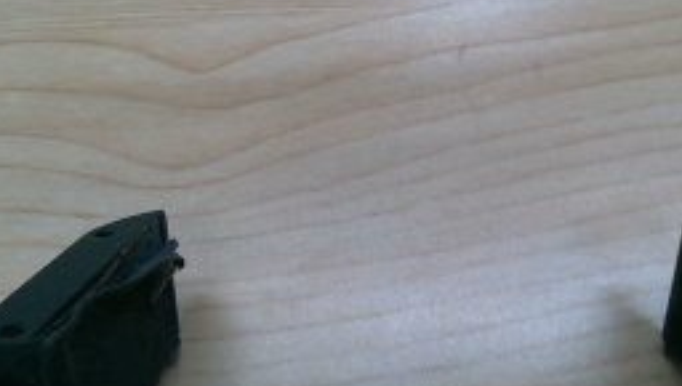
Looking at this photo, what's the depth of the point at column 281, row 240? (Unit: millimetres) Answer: 108 mm or so.
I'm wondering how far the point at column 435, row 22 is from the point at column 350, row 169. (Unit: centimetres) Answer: roughly 4 cm
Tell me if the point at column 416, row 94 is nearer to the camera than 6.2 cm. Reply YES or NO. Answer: NO
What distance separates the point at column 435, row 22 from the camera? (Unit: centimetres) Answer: Around 14 cm.
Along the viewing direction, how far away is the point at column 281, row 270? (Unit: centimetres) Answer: Its depth is about 11 cm.
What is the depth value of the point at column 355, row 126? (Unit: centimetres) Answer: The point at column 355, row 126 sits about 12 cm away.
